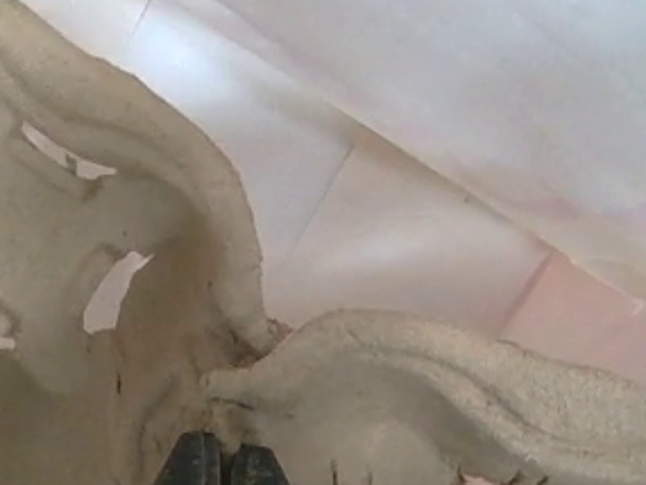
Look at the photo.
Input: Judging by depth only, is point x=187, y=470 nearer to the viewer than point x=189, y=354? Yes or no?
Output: yes
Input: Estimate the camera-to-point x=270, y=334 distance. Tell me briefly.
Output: It's about 6.0 inches away.
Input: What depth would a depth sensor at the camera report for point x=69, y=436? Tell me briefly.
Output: It's roughly 7.2 inches from the lens.
